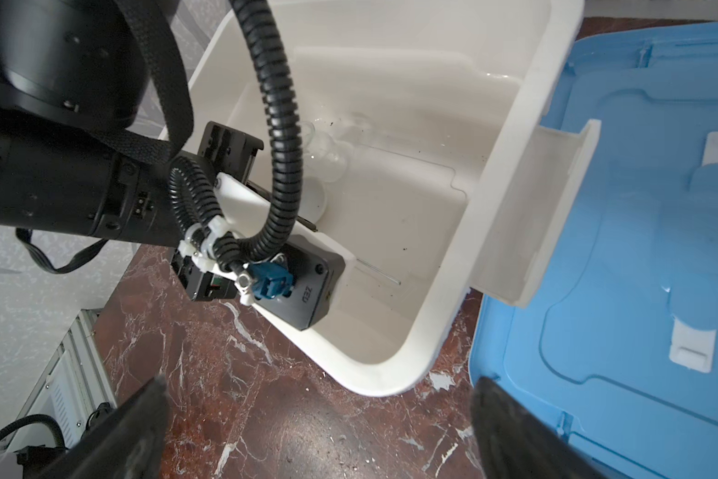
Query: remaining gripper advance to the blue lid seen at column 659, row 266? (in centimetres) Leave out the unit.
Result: 12.3
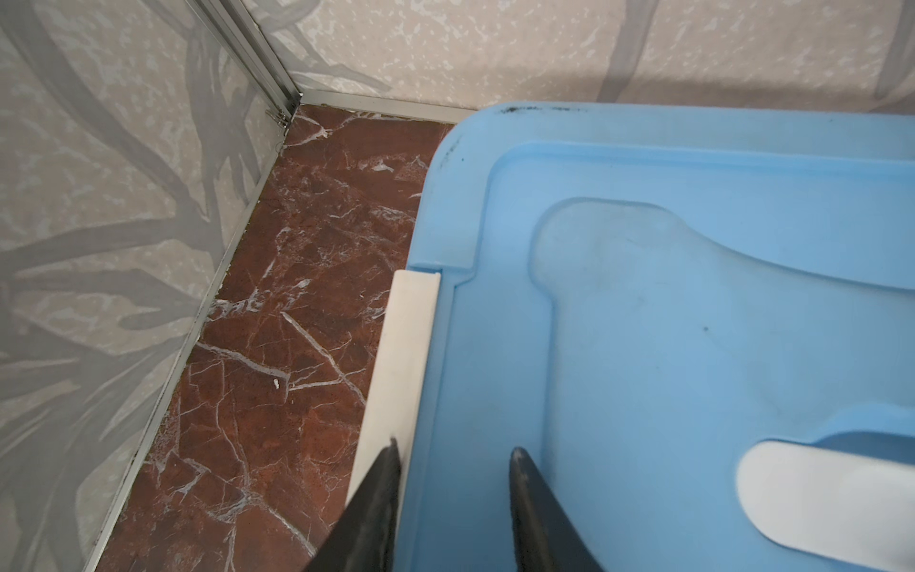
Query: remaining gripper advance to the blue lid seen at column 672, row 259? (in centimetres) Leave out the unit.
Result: 3.7
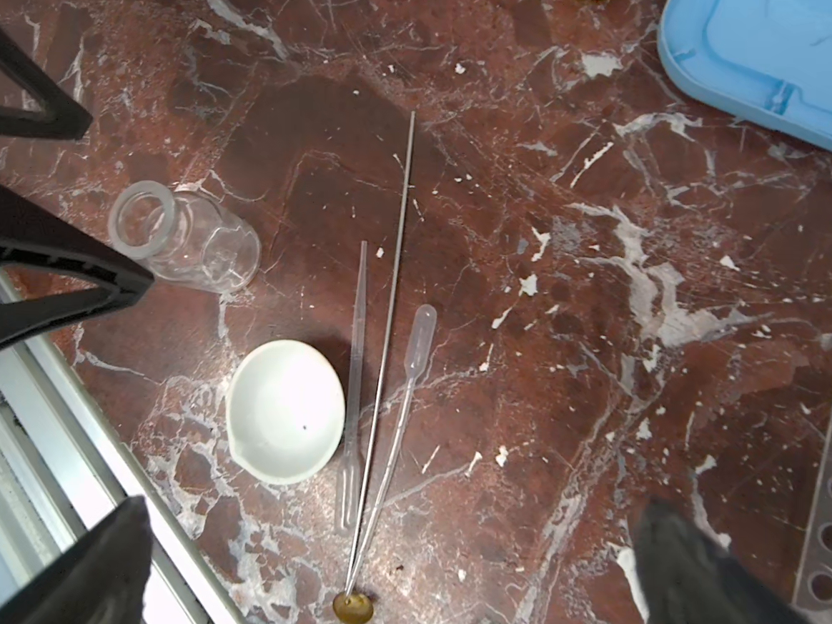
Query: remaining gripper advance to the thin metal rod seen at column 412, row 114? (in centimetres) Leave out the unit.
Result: 23.1
